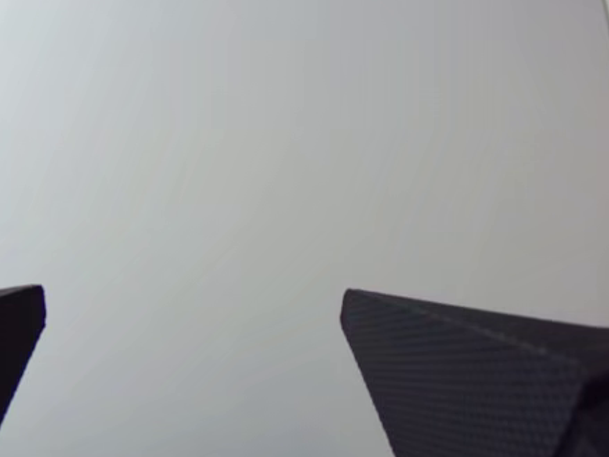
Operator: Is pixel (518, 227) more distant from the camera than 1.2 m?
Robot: No.
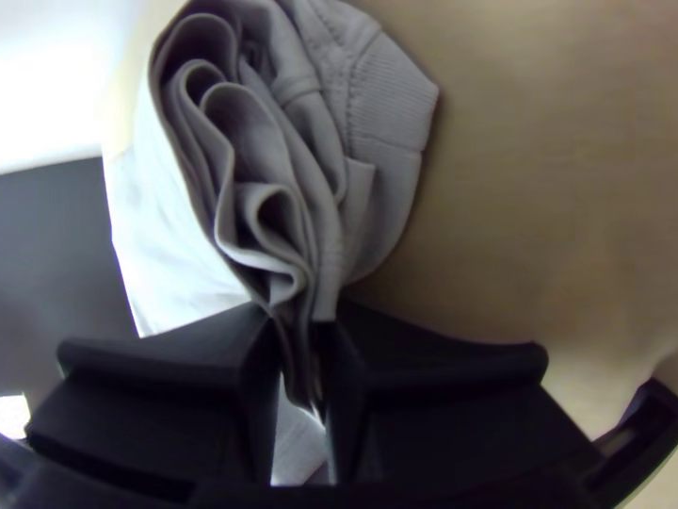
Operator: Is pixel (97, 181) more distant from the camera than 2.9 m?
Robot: No.
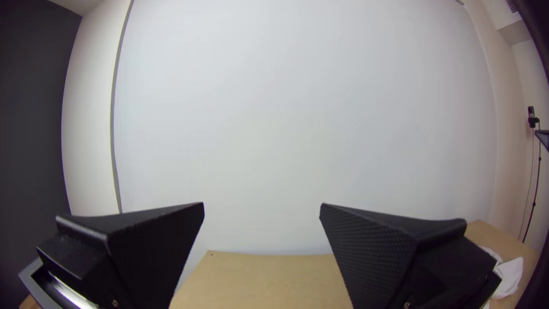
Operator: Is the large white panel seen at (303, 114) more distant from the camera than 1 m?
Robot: No.
